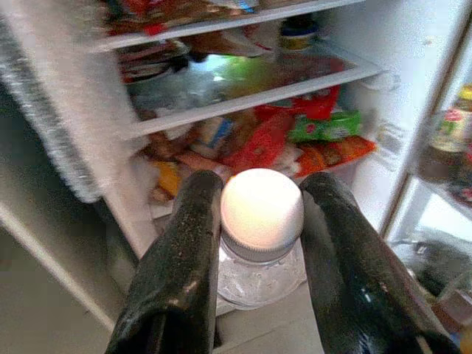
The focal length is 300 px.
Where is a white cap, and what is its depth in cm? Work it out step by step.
Position in the image: (261, 199)
Endpoints: (262, 169), (262, 261)
Size in the image = 261 - 169 = 92 px
True size ≈ 2.8 cm
Distance = focal length · true size / size in the image = 300 · 2.8 / 92 = 9.1 cm
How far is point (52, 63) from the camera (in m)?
0.21
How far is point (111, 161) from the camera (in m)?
0.30
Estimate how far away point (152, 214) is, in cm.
47.0
